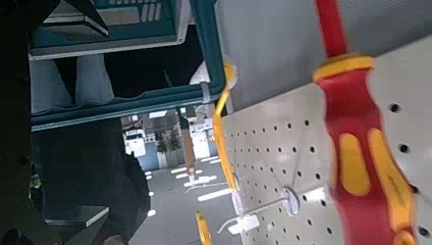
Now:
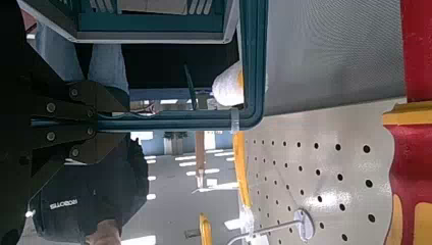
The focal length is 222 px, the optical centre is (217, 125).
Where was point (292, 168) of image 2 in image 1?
[273, 151]
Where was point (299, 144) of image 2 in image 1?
[275, 128]
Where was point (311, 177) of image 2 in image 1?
[289, 155]
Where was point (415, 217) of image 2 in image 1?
[340, 146]
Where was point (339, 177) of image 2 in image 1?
[311, 149]
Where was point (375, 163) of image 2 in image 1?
hidden
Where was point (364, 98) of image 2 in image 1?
hidden
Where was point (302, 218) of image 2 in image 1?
[287, 196]
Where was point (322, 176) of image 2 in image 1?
[298, 152]
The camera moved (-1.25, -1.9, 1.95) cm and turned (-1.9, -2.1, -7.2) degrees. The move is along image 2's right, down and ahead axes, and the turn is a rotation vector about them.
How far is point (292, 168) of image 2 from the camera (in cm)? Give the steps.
Match in image 1: (273, 151)
Lens distortion: small
Corrected for the turn = (273, 151) rotated by (1.9, 2.1, 7.2) degrees = (278, 151)
Parallax in y = 151 − 168 = -17 px
Pixels from centre = 151 − 125 = 26 px
Depth = (focal length × move down − pixels from centre × move ahead) / parallax = (222 × (-1.9) − 26 × 1.95) / (-17) = (-421.8 − 50.7) / (-17) = -472.5 / (-17) = 27.8 cm
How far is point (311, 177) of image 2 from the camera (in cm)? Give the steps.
Match in image 1: (289, 155)
Lens distortion: small
Corrected for the turn = (289, 155) rotated by (1.9, 2.1, 7.2) degrees = (294, 157)
Parallax in y = 157 − 177 = -20 px
Pixels from centre = 157 − 125 = 32 px
Depth = (focal length × move down − pixels from centre × move ahead) / parallax = (222 × (-1.9) − 32 × 1.95) / (-20) = (-421.8 − 62.4) / (-20) = -484.2 / (-20) = 24.2 cm
